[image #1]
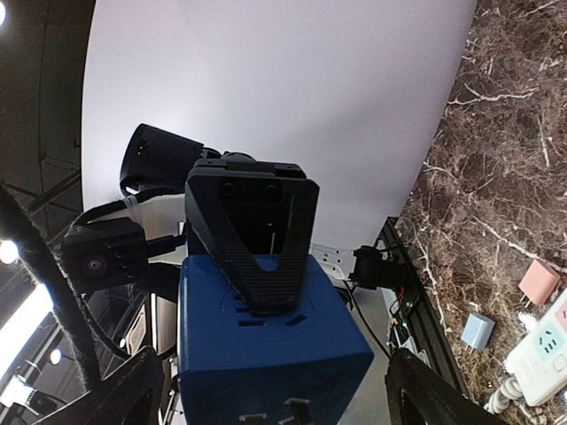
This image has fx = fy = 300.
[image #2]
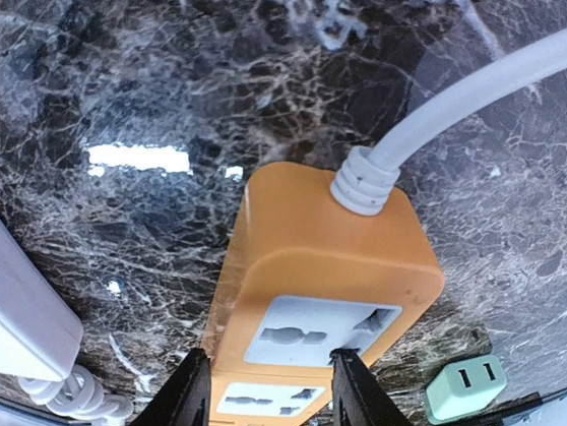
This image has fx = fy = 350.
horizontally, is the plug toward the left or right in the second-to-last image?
right
